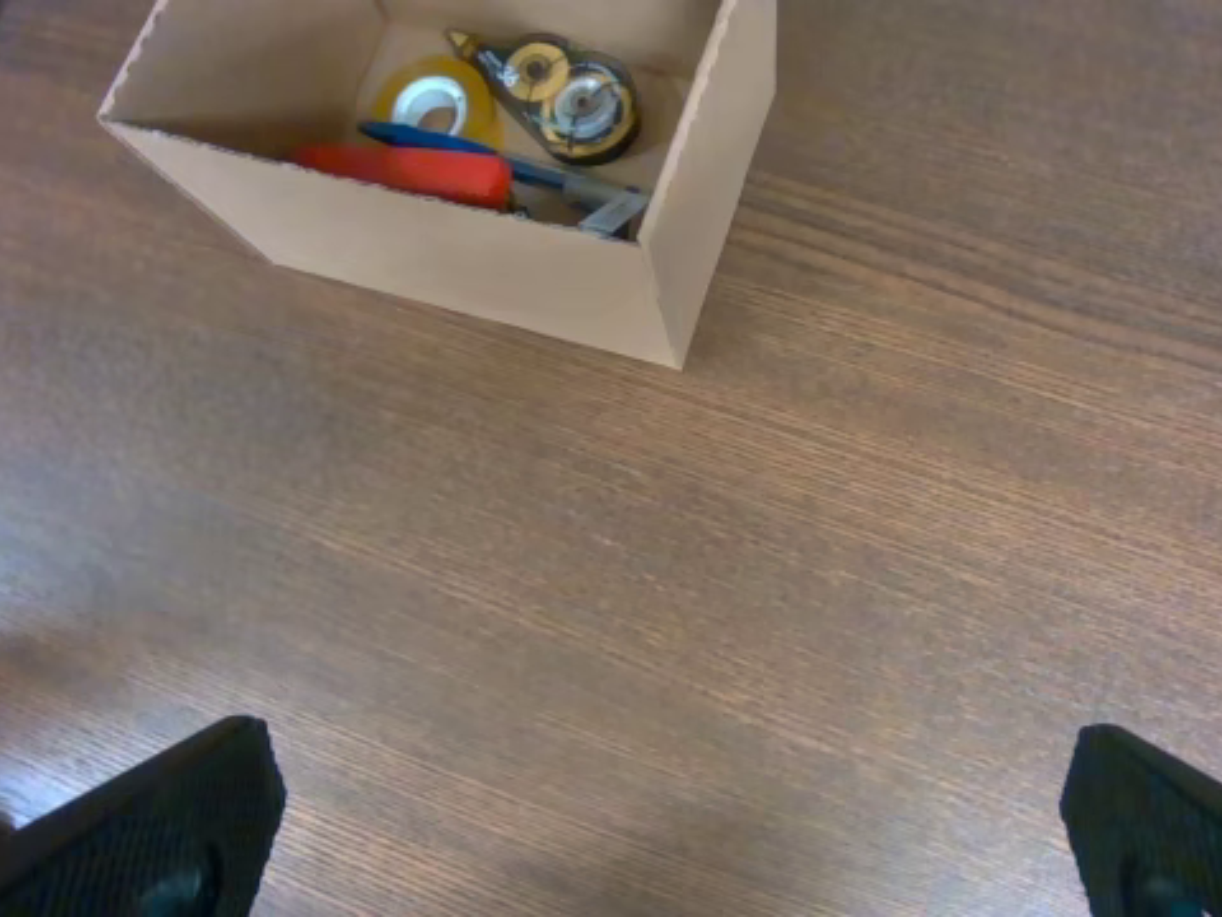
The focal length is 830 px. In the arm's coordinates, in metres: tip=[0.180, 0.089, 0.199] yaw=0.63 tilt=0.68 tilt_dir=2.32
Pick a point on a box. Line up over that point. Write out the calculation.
Box: pixel (250, 77)
Where the gripper would land: (734, 697)
Gap right in the image ≈ -0.185 m
Gap up in the image ≈ 0.232 m
Image right, in the arm's axes = (cos(yaw), sin(yaw)) = (cos(0.63), sin(0.63)) = (0.808, 0.589)
Image up, in the arm's axes = (-sin(yaw), cos(yaw)) = (-0.589, 0.808)
Move = gap right × image right + gap up × image up = -0.185 × (0.808, 0.589) + 0.232 × (-0.589, 0.808) = (-0.286, 0.078) m
Goal = tip + move = (0.180, 0.089) + (-0.286, 0.078) = (-0.106, 0.167) m
Distance to move = √((-0.286)² + 0.078²) = 0.296 m
Already lined up (within 0.02 m)? 0.296 ≥ 0.02, so no
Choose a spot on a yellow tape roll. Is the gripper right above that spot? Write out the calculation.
Yellow tape roll: pixel (482, 128)
Where the gripper would land: (734, 697)
Gap right in the image ≈ -0.107 m
Gap up in the image ≈ 0.237 m
Image right, in the arm's axes = (cos(yaw), sin(yaw)) = (cos(0.63), sin(0.63)) = (0.808, 0.589)
Image up, in the arm's axes = (-sin(yaw), cos(yaw)) = (-0.589, 0.808)
Move = gap right × image right + gap up × image up = -0.107 × (0.808, 0.589) + 0.237 × (-0.589, 0.808) = (-0.226, 0.128) m
Goal = tip + move = (0.180, 0.089) + (-0.226, 0.128) = (-0.046, 0.217) m
Distance to move = √((-0.226)² + 0.128²) = 0.260 m
Lined up (within 0.02 m)? 0.260 ≥ 0.02, so no
